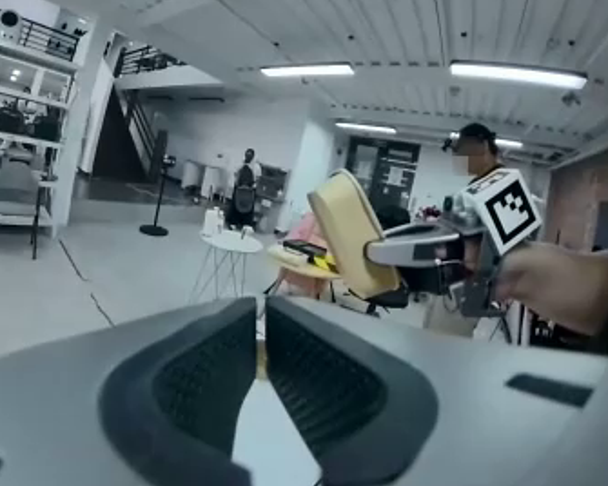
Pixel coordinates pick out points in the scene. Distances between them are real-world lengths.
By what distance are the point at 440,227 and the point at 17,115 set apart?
130.85 inches

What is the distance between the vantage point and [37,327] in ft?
4.177

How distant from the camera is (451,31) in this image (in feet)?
6.387

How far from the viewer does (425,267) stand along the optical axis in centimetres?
33.6

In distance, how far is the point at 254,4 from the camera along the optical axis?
201.8 cm

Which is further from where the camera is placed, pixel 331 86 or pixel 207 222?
pixel 331 86

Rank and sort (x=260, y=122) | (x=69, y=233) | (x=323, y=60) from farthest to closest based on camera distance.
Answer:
(x=260, y=122) → (x=323, y=60) → (x=69, y=233)

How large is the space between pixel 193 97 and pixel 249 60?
1836 millimetres

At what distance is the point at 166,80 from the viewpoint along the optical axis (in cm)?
410.3

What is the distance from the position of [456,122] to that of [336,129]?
2.221m

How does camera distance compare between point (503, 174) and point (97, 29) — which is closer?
point (503, 174)

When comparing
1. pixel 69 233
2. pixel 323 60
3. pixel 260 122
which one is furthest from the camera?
pixel 260 122

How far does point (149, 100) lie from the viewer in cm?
473.1

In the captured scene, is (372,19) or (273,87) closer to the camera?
(372,19)

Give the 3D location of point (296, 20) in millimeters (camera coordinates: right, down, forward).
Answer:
(3, -2300, 2262)

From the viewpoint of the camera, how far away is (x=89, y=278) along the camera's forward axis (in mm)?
1967

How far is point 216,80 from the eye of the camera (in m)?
3.918

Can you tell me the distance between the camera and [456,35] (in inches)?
78.41

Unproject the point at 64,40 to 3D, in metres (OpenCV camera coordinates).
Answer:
(-7.101, -5.637, 4.691)

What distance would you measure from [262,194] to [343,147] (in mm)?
1918

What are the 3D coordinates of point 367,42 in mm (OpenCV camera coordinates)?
(791, -2142, 2490)

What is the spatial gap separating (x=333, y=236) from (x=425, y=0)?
8.096 ft

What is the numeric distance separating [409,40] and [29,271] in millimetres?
4165
